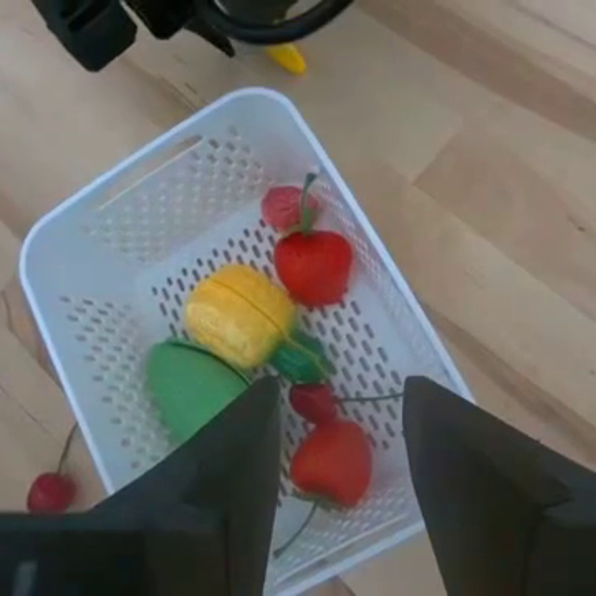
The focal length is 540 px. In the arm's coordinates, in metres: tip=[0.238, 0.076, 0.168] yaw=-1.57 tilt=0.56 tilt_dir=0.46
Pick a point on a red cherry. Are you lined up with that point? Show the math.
Red cherry: pixel (50, 495)
Going straight down, the gripper lands at: (411, 382)
Error right in the picture ≈ -0.207 m
Error up in the picture ≈ -0.068 m
Picture right, in the arm's axes = (cos(yaw), sin(yaw)) = (cos(-1.57), sin(-1.57)) = (0.001, -1.000)
Picture up, in the arm's axes = (-sin(yaw), cos(yaw)) = (1.000, 0.001)
Move = error right · picture right + error up · picture up = -0.207 · (0.001, -1.000) + (-0.068) · (1.000, 0.001) = (-0.068, 0.207) m
Target = tip + move = (0.238, 0.076) + (-0.068, 0.207) = (0.170, 0.283) m
Length of the move = √((-0.068)² + 0.207²) = 0.218 m
Lined up (within 0.02 m)? 0.218 ≥ 0.02, so no
